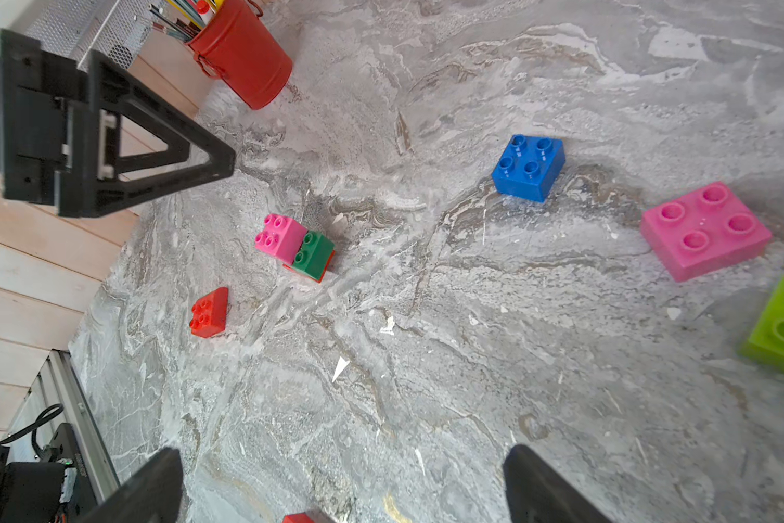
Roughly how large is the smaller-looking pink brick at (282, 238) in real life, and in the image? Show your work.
Physical span ~ 3.5 cm
Opposite edges: (264, 229), (300, 247)
Apparent span = sqrt((300 - 264)**2 + (247 - 229)**2) = 40 px
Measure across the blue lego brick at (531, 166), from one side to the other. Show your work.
Physical span ~ 3.5 cm
Opposite edges: (504, 153), (555, 178)
Apparent span = sqrt((555 - 504)**2 + (178 - 153)**2) = 57 px
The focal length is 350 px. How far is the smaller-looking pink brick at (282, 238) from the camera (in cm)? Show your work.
Depth = focal length * physical span / apparent span = 350 * 3.5 / 40 = 30.6 cm
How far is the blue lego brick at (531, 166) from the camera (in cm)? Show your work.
Depth = focal length * physical span / apparent span = 350 * 3.5 / 57 = 21.5 cm
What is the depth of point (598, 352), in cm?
18.4
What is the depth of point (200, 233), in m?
0.493
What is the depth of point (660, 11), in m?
0.231
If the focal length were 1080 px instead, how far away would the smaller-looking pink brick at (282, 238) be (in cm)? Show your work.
Depth = focal length * physical span / apparent span = 1080 * 3.5 / 40 = 94.5 cm
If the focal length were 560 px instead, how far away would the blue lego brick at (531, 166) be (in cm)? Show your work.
Depth = focal length * physical span / apparent span = 560 * 3.5 / 57 = 34.4 cm
